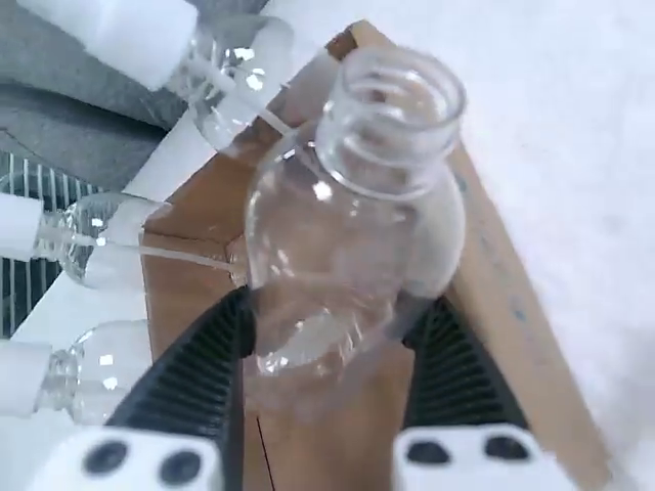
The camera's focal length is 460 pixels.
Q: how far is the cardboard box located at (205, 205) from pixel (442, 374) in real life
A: 170 millimetres.
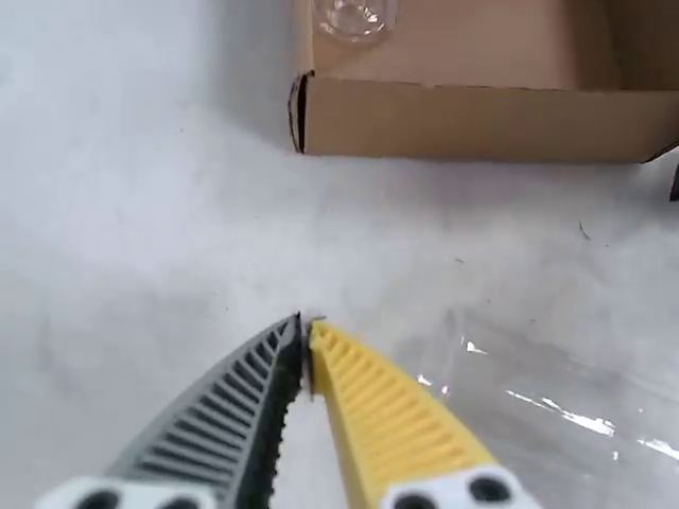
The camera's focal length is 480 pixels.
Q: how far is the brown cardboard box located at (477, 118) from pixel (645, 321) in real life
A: 101 millimetres.
